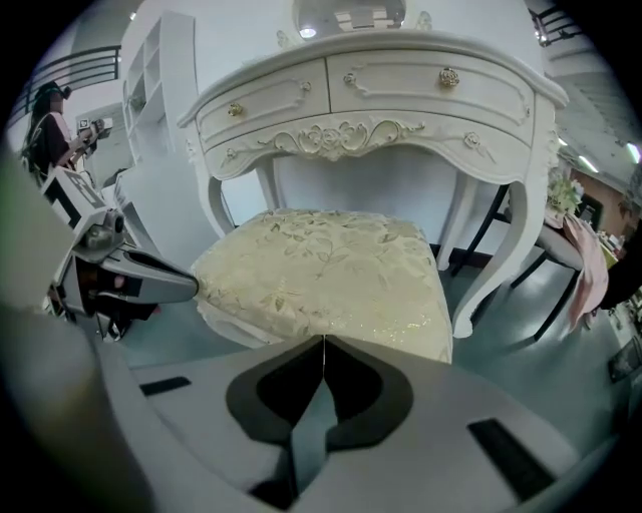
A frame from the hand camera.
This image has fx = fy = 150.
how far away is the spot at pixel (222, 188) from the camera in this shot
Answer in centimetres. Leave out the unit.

93.3

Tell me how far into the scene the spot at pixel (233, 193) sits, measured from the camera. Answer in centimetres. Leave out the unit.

93.6

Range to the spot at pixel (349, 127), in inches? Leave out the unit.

8.8

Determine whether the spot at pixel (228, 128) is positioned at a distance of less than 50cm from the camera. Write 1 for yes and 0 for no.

1

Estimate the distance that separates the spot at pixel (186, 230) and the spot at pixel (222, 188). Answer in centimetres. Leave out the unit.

39.8

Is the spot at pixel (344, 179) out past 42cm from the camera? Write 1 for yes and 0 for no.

1

